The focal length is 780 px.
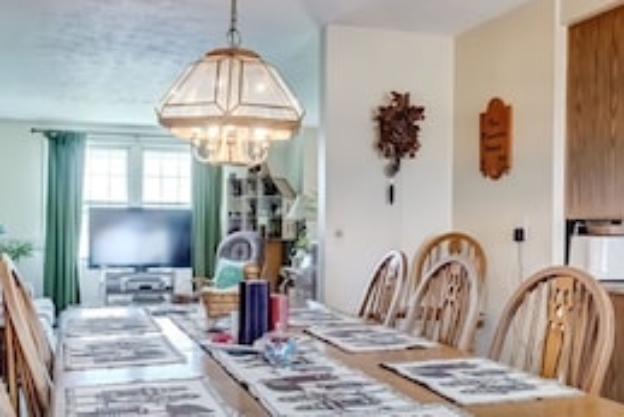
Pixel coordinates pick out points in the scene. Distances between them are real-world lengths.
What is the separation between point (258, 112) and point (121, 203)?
21.7ft

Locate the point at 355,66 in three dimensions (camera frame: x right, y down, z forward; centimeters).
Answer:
(26, -81, 450)

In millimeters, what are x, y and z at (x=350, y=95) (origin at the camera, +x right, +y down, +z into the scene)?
(229, -644, 4484)

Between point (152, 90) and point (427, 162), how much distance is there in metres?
2.88

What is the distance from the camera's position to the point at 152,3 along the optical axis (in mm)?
4061

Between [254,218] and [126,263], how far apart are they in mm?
1508

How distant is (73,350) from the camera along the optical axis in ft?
7.93

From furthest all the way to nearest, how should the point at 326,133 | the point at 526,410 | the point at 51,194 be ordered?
1. the point at 51,194
2. the point at 326,133
3. the point at 526,410

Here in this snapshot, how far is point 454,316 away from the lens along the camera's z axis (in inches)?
113

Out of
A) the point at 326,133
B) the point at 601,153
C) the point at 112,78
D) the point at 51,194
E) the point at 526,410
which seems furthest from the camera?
the point at 51,194

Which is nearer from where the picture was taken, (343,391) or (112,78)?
(343,391)

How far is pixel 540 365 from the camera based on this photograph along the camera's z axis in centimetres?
218

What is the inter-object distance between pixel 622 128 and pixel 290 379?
2.14 metres

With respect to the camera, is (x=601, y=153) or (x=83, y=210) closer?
(x=601, y=153)

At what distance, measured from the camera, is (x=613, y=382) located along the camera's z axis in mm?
3059

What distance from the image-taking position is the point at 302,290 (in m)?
5.59

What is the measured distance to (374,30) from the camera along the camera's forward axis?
450 centimetres

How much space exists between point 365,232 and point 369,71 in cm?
93

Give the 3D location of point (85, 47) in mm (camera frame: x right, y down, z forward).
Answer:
(-1430, -1021, 5113)

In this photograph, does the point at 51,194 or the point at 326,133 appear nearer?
the point at 326,133

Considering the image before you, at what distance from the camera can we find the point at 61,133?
8.78 m

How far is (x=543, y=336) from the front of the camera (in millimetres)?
2266

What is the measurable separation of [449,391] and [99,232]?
748 centimetres
